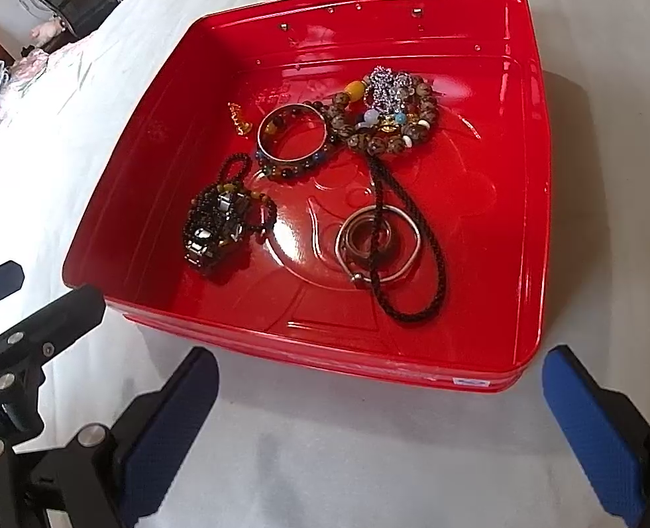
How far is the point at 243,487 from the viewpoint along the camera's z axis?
0.630ft

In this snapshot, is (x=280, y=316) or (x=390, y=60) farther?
(x=390, y=60)

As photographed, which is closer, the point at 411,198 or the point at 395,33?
the point at 411,198

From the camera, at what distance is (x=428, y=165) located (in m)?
0.230

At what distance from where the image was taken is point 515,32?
207 mm

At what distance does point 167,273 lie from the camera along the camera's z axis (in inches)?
10.37

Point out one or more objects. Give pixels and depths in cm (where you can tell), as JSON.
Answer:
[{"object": "red tray", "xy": [533, 152]}, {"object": "beaded bracelet", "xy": [292, 141]}, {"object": "metal watch", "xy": [222, 230], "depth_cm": 24.1}, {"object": "gold pendant", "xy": [238, 119], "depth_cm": 29.7}]

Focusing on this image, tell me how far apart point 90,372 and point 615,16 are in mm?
507

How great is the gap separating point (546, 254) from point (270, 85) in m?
0.260

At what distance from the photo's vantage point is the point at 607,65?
215 millimetres

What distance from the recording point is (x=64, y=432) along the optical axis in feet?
0.799

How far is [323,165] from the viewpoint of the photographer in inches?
9.99

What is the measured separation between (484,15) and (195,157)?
23.2cm

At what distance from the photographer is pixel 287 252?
9.38 inches

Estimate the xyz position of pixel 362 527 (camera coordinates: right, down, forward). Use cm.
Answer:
(1.3, 12.8, 16.6)

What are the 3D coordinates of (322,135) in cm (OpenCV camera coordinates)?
(-0.3, -8.6, 26.4)

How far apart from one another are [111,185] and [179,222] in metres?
0.059

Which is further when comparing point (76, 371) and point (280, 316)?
point (76, 371)
